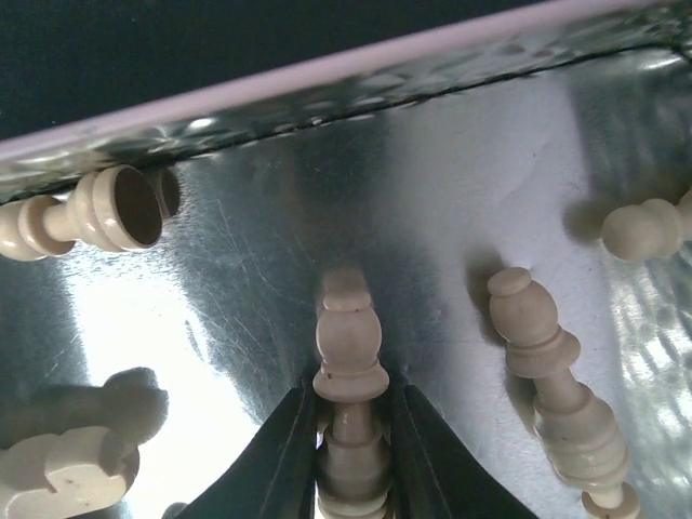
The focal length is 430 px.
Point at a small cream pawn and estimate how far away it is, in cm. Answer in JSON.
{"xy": [652, 229], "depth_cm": 7.9}
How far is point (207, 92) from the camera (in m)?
0.043
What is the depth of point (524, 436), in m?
0.102
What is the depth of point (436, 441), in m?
0.065
